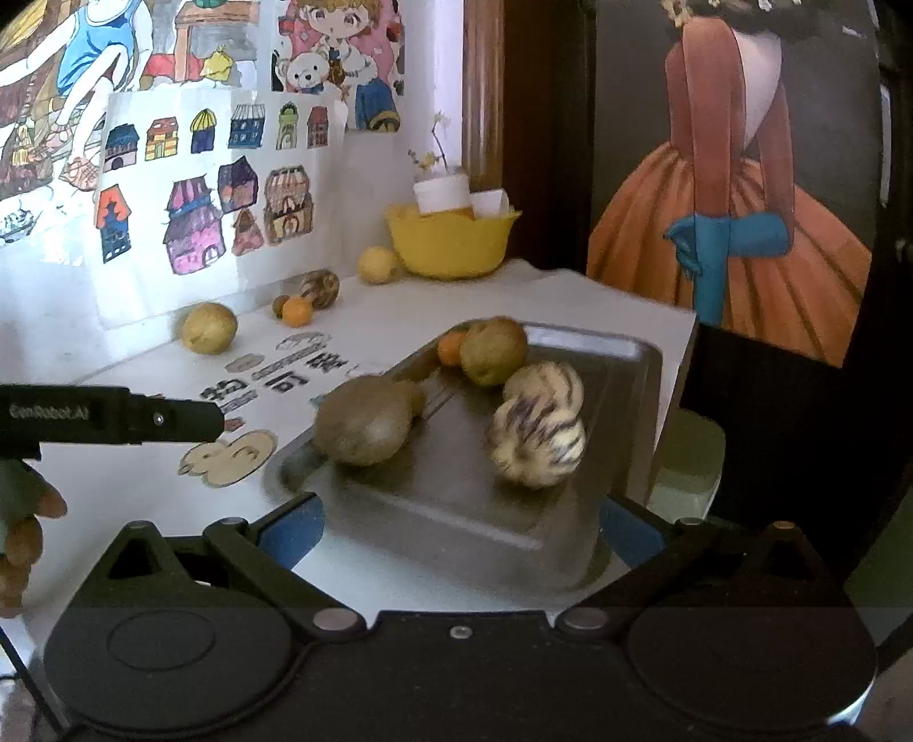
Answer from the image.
Operator: To reach the striped fruit located at (537,442), which vertical direction in the picture must the yellow-green fruit located at (210,328) travel?
A) up B) down
Robot: B
Operator: For the yellow-green fruit located at (210,328), the stationary target, which direction must the striped fruit located at (537,442) be moved horizontally in the image?
A) left B) right
Robot: A
Operator: To bring the yellow-green fruit located at (210,328) to the grey metal tray located at (435,505), is the motion to the right or to the left in the image?
A) left B) right
Robot: B
Operator: Is the striped fruit located at (537,442) less than 2.7 cm in width?
A) No B) Yes
Robot: A
Operator: For the grey metal tray located at (435,505) to reach the yellow-green fruit located at (210,328), which depth direction relative to the camera is needed: farther or closer?
A) farther B) closer
Robot: A
Operator: To bring the grey metal tray located at (435,505) over to the yellow-green fruit located at (210,328), does the robot need to move it down or up in the image?
A) down B) up
Robot: B
Operator: Which is it for the yellow-green fruit located at (210,328) to reach the striped fruit located at (537,442): farther from the camera, or closer to it?
A) farther B) closer
Robot: B
